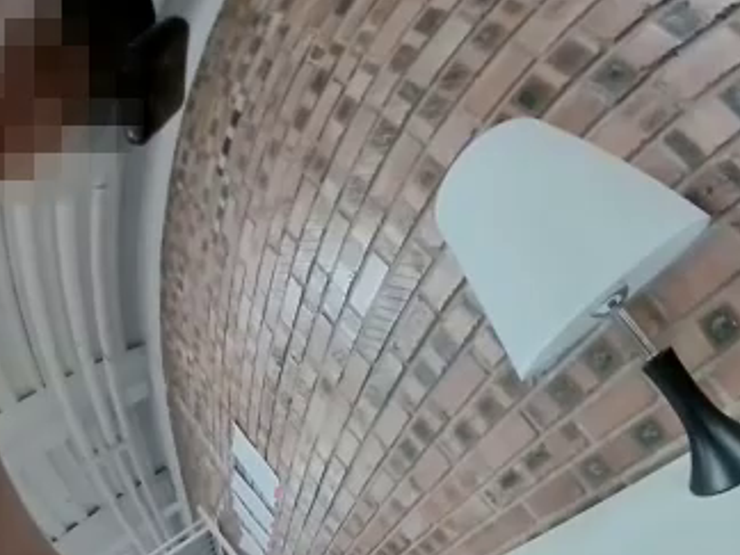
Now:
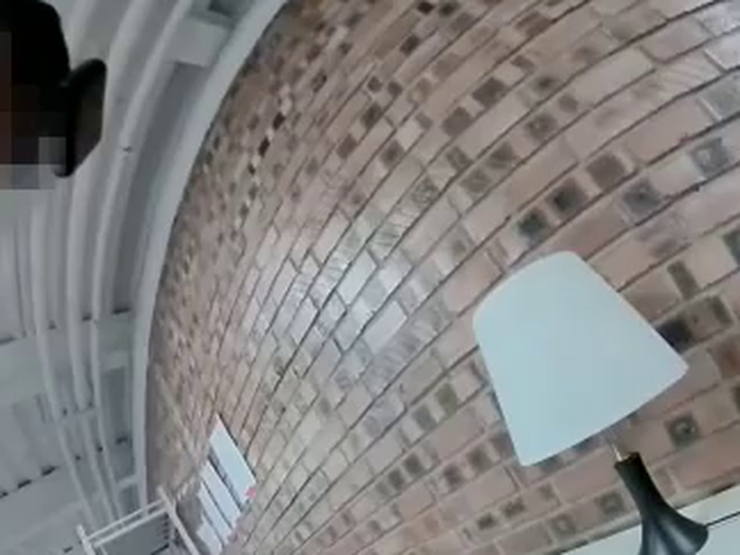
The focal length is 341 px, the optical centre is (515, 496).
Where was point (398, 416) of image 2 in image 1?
[398, 378]
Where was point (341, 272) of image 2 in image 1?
[317, 241]
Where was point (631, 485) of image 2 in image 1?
[667, 390]
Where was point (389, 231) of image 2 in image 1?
[356, 185]
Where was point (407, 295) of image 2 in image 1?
[385, 244]
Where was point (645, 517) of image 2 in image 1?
[691, 429]
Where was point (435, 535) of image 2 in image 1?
[457, 504]
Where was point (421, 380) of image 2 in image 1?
[414, 331]
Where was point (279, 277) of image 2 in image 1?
[262, 265]
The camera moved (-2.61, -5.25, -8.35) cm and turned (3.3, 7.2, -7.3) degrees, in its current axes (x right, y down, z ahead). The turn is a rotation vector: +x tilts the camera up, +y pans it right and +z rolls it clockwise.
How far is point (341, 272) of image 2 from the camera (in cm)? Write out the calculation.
In image 1: (317, 241)
Lens distortion: too large to triangulate
Depth ≈ 57.1 cm
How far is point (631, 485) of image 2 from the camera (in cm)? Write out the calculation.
In image 1: (667, 390)
Lens distortion: too large to triangulate
Depth ≈ 40.3 cm
